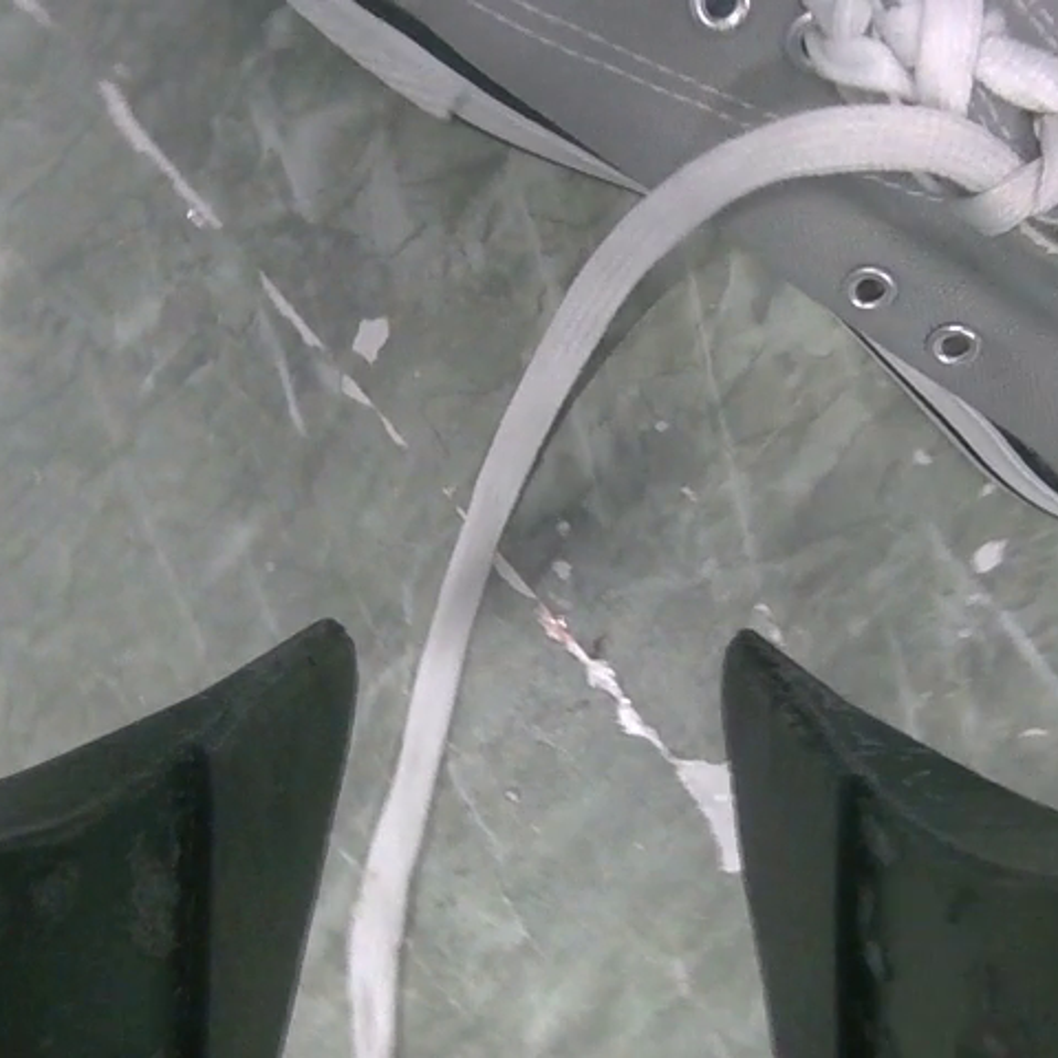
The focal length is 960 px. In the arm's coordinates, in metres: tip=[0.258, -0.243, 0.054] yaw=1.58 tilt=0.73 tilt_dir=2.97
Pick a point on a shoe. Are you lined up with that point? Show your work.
Shoe: at (970, 159)
Going straight down, the gripper lands at: (509, 577)
Gap right in the image: about 0.058 m
Gap up in the image: about 0.071 m
Image right, in the arm's axes = (cos(yaw), sin(yaw)) = (cos(1.58), sin(1.58)) = (-0.009, 1.000)
Image up, in the arm's axes = (-sin(yaw), cos(yaw)) = (-1.000, -0.009)
Move = gap right * image right + gap up * image up = 0.058 * (-0.009, 1.000) + 0.071 * (-1.000, -0.009) = (-0.072, 0.057) m
Goal = tip + move = (0.258, -0.243) + (-0.072, 0.057) = (0.186, -0.186) m
Length of the move = sqrt((-0.072)^2 + 0.057^2) = 0.092 m
Lined up (within 0.02 m)? 0.092 >= 0.02, so no
